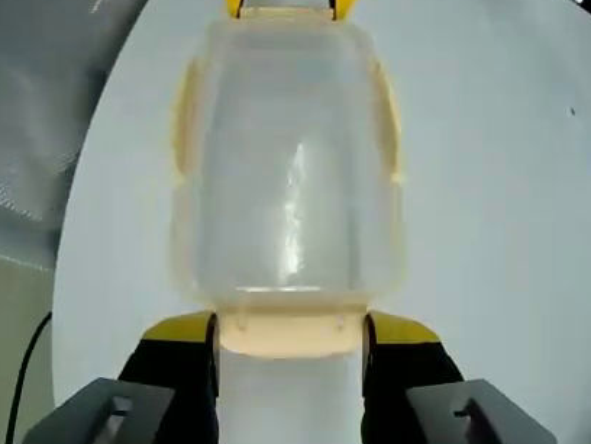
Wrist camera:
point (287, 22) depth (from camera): 0.17m
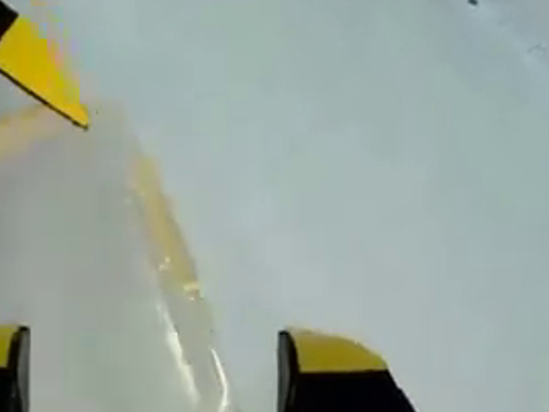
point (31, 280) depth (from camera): 0.22m
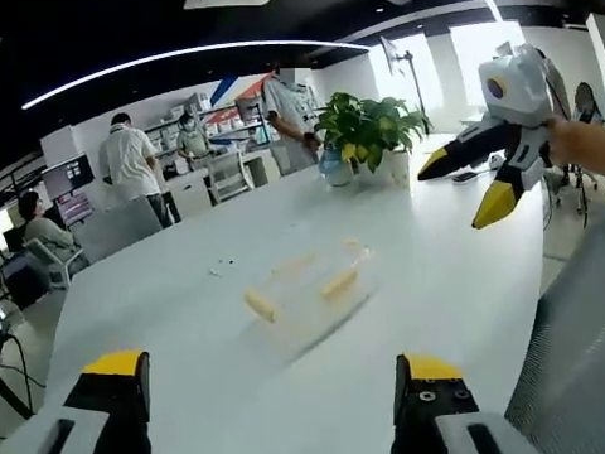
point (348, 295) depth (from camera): 0.41m
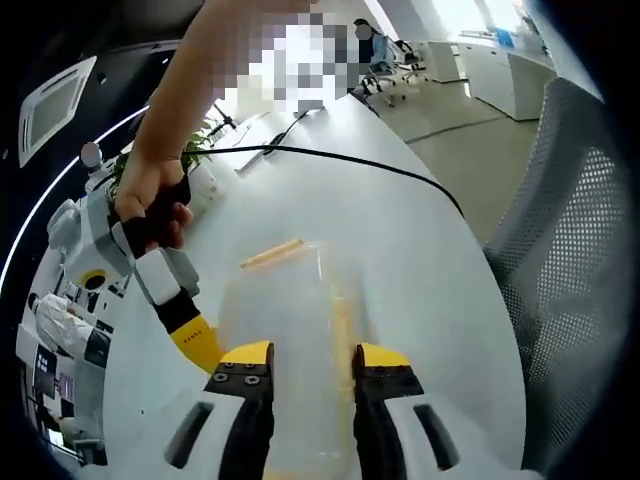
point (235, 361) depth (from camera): 0.08m
